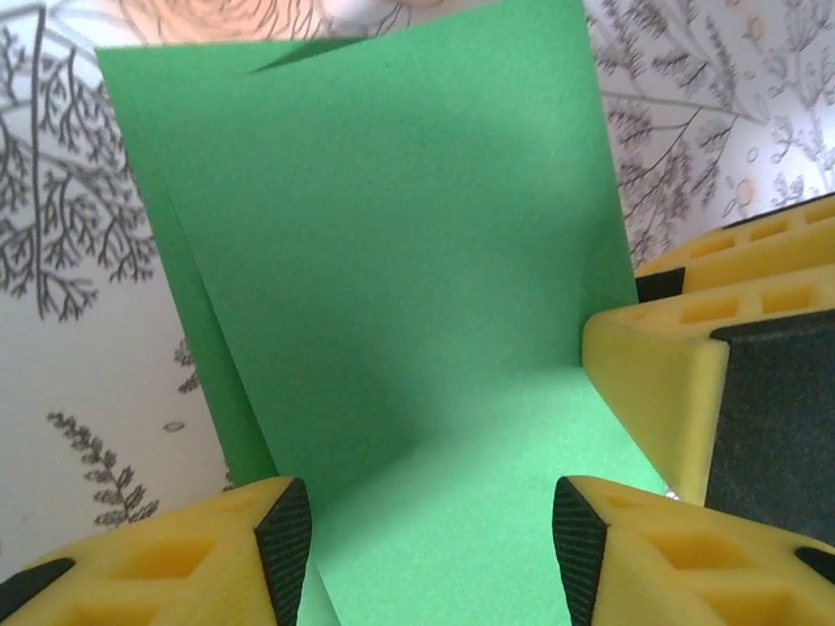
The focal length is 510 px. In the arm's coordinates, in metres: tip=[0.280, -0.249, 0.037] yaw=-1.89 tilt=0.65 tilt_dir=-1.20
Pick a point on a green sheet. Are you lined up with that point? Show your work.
Green sheet: at (393, 202)
Where the gripper would land if lowered vertically: (391, 472)
Error right in the image ≈ 0.000 m
Error up in the image ≈ 0.056 m
Image right, in the arm's axes = (cos(yaw), sin(yaw)) = (cos(-1.89), sin(-1.89)) = (-0.314, -0.949)
Image up, in the arm's axes = (-sin(yaw), cos(yaw)) = (0.949, -0.314)
Move = error right × image right + error up × image up = 0.000 × (-0.314, -0.949) + 0.056 × (0.949, -0.314) = (0.053, -0.018) m
Target = tip + move = (0.280, -0.249) + (0.053, -0.018) = (0.333, -0.267) m
Distance to move = √(0.053² + (-0.018)²) = 0.056 m
Lined up (within 0.02 m)? 0.056 ≥ 0.02, so no
